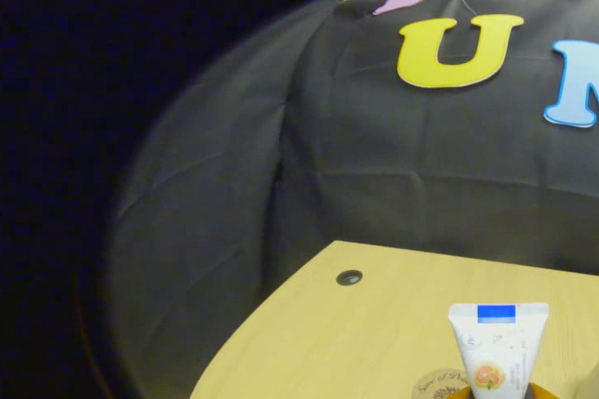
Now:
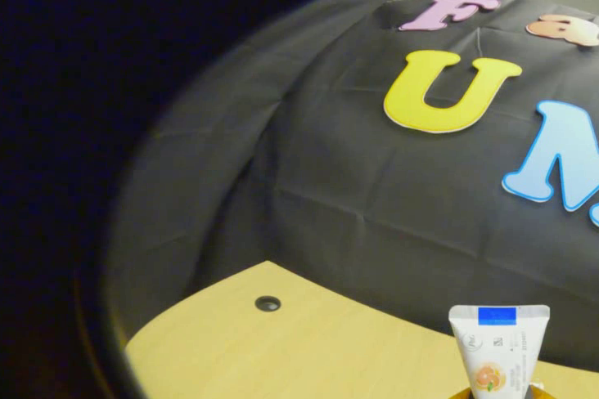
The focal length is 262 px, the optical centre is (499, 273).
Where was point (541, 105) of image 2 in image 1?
[556, 44]
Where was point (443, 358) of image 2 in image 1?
[528, 285]
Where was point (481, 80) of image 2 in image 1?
[488, 33]
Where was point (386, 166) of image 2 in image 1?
[425, 124]
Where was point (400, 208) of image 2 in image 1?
[452, 158]
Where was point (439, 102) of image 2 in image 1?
[454, 60]
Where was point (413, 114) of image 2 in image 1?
[434, 75]
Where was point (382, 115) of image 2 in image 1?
[401, 83]
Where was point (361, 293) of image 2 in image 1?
[435, 246]
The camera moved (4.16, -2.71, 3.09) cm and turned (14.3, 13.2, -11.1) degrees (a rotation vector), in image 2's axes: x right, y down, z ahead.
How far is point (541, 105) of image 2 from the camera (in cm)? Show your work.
In image 1: (556, 44)
Lens distortion: too large to triangulate
Estimated depth ≈ 60.9 cm
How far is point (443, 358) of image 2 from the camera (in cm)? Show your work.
In image 1: (528, 285)
Lens distortion: too large to triangulate
Estimated depth ≈ 55.3 cm
